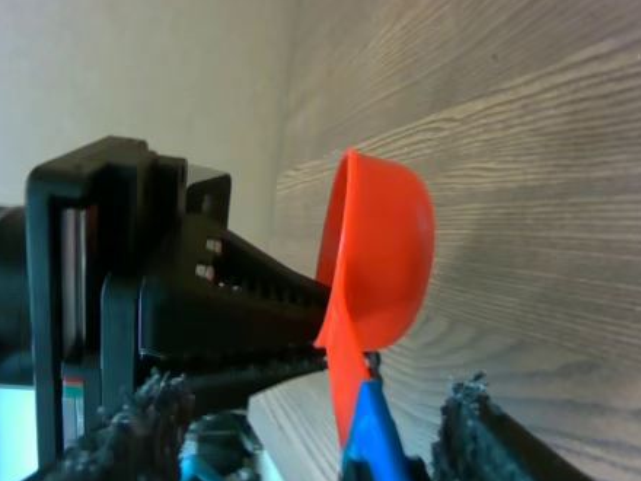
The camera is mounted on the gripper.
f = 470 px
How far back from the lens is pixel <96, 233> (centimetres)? Roughly 12.1 centimetres.
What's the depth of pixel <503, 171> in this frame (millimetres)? Roughly 308 millimetres.
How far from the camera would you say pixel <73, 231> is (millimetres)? Roughly 114 millimetres.
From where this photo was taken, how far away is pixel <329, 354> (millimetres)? Roughly 121 millimetres.
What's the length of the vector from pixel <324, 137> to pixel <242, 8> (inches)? Roughly 12.2 inches.
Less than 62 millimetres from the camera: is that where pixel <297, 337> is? No.
